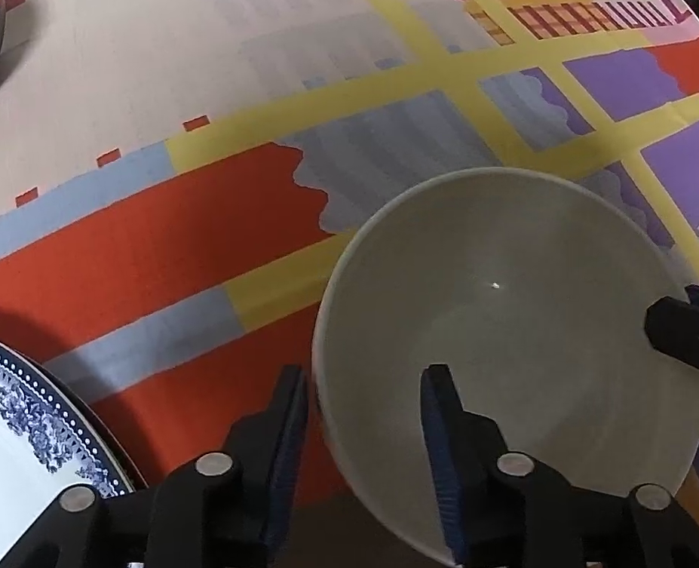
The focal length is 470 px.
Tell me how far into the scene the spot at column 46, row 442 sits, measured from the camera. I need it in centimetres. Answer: 13.4 cm
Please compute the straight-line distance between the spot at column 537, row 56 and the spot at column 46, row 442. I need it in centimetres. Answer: 35.2 cm
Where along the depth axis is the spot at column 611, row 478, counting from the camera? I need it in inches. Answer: 5.2 in
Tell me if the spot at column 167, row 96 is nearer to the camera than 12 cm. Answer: no
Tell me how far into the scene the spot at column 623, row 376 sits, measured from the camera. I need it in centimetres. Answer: 14.5 cm
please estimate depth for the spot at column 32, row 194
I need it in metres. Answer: 0.193 m
